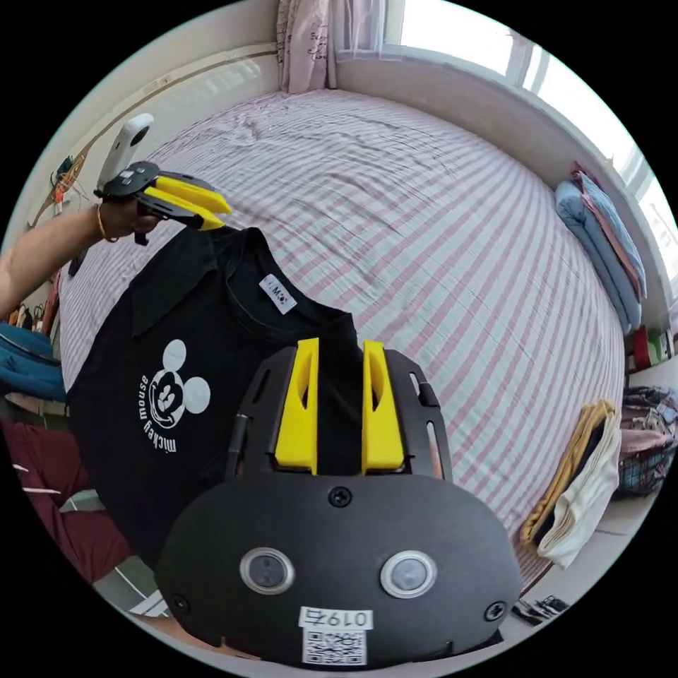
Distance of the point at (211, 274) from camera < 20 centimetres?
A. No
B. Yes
A.
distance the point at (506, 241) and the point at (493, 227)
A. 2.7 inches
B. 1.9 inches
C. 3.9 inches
B.
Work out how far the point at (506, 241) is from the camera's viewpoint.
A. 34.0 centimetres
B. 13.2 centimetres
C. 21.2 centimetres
A.
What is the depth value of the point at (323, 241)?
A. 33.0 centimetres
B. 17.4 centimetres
A.
